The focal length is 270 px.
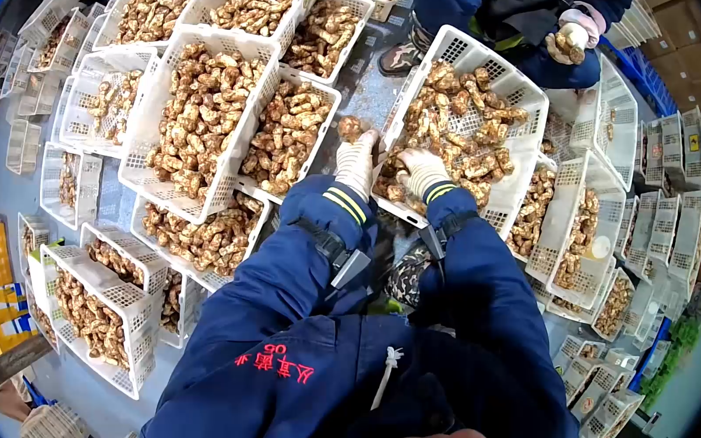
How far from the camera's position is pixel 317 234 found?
14.86 inches

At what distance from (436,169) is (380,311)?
0.513 meters

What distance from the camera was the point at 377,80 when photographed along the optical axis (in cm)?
86.7

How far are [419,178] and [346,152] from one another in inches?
7.27

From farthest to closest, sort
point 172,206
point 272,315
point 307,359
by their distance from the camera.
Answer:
1. point 172,206
2. point 272,315
3. point 307,359

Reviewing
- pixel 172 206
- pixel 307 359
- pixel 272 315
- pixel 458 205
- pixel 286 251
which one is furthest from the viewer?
pixel 172 206

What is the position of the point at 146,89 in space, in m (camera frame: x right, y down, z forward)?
(-0.574, -0.358, 0.529)

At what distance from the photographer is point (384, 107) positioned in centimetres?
87.6

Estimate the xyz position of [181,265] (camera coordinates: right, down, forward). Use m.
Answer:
(-0.554, 0.161, 0.751)

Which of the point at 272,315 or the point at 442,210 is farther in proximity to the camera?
the point at 442,210

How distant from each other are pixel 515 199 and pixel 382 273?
1.707 feet

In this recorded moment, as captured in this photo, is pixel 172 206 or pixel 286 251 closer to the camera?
pixel 286 251

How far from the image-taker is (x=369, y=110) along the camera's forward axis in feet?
2.867

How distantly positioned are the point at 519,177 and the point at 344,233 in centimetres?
47.9

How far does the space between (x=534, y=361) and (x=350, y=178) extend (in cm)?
36.0

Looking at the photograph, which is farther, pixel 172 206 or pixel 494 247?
pixel 172 206

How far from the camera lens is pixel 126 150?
1.802 feet

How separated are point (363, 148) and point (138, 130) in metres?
0.664

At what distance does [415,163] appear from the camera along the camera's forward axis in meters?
0.561

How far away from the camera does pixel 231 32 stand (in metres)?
0.521

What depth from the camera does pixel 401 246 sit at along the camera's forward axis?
93.1 cm

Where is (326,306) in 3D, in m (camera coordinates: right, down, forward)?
(-0.042, 0.156, 0.458)

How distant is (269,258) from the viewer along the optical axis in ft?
1.141
